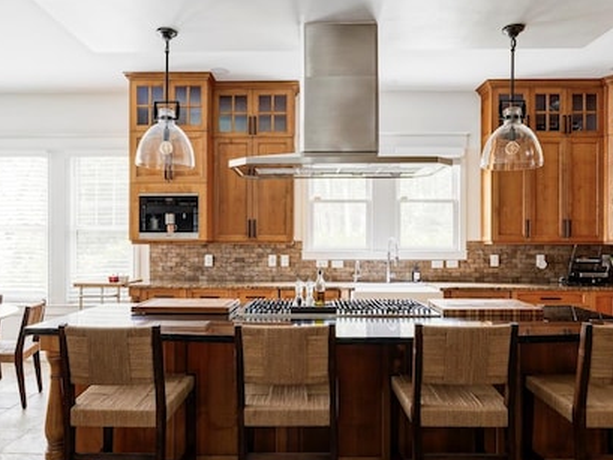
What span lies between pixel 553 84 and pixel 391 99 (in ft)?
5.28

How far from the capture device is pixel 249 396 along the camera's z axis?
2.54 m

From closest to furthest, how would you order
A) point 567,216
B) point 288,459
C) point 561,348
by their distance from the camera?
point 288,459
point 561,348
point 567,216

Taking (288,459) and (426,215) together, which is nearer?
(288,459)

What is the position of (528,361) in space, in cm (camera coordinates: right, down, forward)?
(114, 68, 290)

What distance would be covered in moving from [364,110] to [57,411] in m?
2.29

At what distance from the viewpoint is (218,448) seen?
2.99m

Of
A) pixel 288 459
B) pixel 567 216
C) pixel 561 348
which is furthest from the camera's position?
pixel 567 216

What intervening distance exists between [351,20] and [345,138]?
2.15ft

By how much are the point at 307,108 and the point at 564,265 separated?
13.1 feet

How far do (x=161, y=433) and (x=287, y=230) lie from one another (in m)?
3.46

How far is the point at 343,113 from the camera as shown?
3.29 meters

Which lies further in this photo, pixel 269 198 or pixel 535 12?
pixel 269 198

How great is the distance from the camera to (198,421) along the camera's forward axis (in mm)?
2977

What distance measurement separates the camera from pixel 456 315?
10.4ft

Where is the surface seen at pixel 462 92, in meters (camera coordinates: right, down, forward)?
(1.67, -1.47, 6.09)

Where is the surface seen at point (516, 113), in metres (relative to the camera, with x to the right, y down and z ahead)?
(1.22, -0.68, 3.33)

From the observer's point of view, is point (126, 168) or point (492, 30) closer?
point (492, 30)

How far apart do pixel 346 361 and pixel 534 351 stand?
961 millimetres

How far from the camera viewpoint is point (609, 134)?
18.5 ft

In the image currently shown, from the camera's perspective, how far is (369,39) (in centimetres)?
326

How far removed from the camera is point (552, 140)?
570 cm

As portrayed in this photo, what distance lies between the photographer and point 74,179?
618 centimetres
